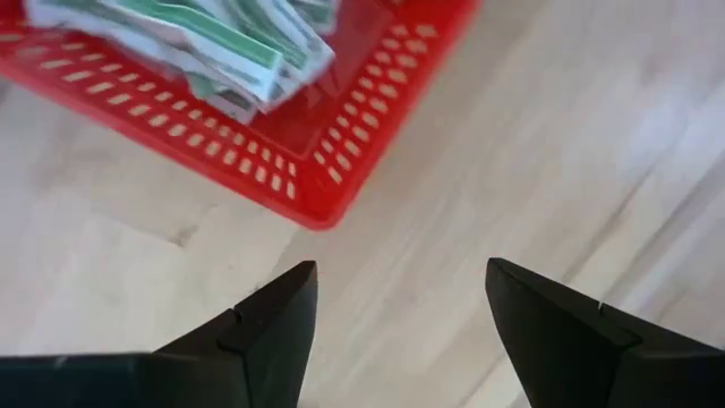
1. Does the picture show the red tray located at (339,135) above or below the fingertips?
In the picture, the red tray located at (339,135) is above the fingertips.
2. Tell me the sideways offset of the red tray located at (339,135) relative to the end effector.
Roughly 2.3 centimetres to the left for the red tray located at (339,135).
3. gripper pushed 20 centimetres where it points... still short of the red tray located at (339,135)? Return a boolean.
False
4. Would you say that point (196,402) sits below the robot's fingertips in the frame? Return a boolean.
True.
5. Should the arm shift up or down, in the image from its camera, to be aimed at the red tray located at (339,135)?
Up, toward the red tray located at (339,135).
